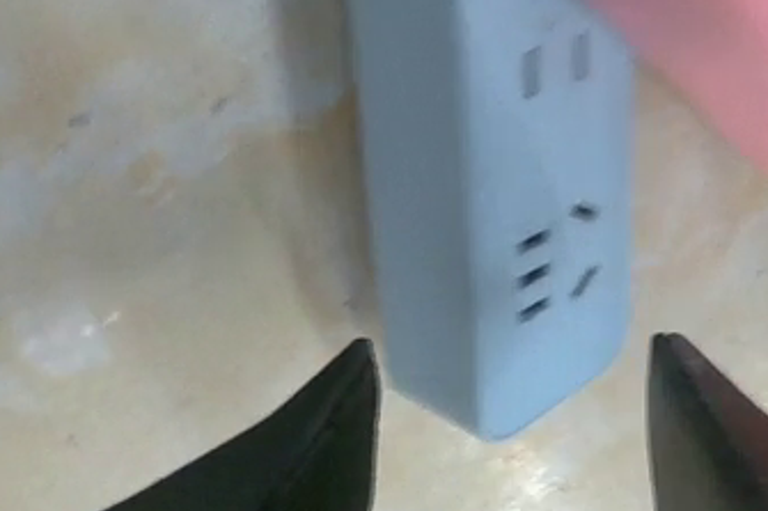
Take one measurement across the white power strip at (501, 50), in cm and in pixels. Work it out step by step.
Physical size ≈ 4.4 cm
Endpoints: (356, 65), (618, 38)
Size in pixels = √((618 − 356)² + (65 − 38)²) = 263 px
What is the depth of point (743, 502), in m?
0.090
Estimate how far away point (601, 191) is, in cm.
17.7
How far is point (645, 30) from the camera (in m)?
0.156
